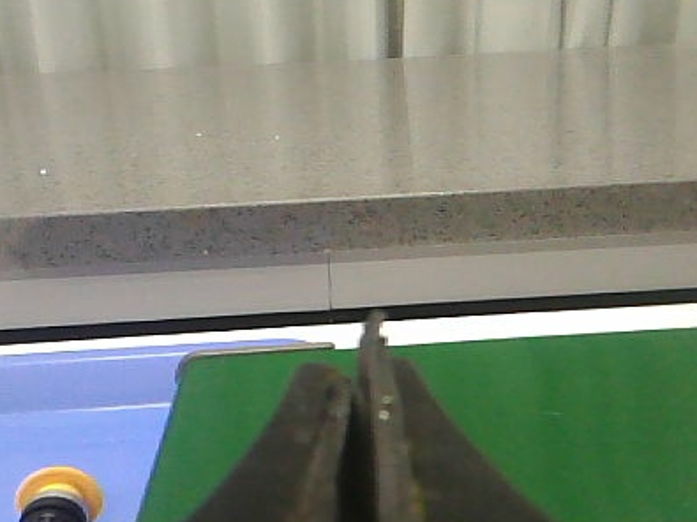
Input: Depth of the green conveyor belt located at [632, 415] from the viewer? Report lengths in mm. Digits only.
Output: 375
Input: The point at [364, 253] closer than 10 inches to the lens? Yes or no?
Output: No.
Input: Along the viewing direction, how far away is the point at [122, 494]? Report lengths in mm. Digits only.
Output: 456
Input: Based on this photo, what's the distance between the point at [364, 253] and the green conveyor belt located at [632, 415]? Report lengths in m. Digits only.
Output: 0.271
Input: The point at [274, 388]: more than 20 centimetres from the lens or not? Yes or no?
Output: Yes.
